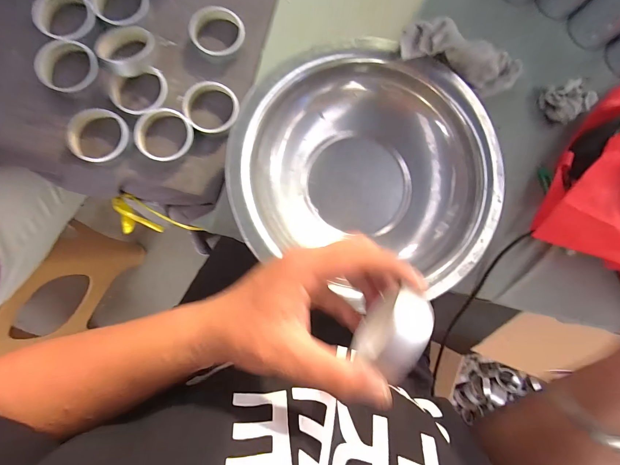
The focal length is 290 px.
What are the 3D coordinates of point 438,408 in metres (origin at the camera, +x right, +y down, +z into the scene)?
(0.136, 0.186, 0.309)

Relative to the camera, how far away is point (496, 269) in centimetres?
39.1

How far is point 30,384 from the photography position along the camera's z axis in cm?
21.0

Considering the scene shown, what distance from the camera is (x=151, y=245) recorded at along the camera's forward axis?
1019 mm

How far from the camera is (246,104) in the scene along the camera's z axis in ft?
1.066

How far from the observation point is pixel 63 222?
0.553m

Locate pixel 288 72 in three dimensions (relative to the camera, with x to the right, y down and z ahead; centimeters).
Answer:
(-2.5, -18.1, 33.3)

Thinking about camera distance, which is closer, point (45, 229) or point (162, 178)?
point (162, 178)

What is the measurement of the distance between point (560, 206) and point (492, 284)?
0.410 ft

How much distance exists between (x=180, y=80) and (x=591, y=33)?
57.1 centimetres

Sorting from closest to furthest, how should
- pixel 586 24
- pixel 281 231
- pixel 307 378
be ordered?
1. pixel 307 378
2. pixel 281 231
3. pixel 586 24

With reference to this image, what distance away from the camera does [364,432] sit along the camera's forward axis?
22.5 centimetres

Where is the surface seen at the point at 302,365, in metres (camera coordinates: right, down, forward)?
(-0.005, 0.078, 0.172)

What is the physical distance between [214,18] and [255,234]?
28.3cm

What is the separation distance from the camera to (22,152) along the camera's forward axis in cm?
37.4

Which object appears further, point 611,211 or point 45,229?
point 45,229

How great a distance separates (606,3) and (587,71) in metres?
0.087

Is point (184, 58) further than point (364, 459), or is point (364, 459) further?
point (184, 58)

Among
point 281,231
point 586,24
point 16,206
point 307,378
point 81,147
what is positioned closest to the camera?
point 307,378

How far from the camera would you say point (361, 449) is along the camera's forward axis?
216 millimetres

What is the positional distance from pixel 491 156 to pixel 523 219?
0.126 m

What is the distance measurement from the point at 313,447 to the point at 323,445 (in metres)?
0.015

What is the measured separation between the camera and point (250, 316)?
0.609ft
